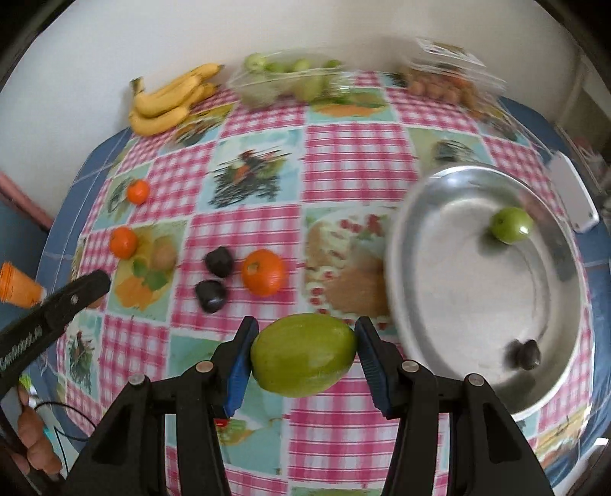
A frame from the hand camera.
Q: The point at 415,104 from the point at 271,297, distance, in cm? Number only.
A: 32.3
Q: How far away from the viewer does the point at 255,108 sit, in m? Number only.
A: 0.290
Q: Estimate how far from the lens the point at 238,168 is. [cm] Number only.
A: 24.7
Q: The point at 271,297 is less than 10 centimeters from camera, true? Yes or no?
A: no
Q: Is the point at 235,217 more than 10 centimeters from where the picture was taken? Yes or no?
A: yes
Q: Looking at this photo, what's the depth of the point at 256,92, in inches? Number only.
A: 9.9
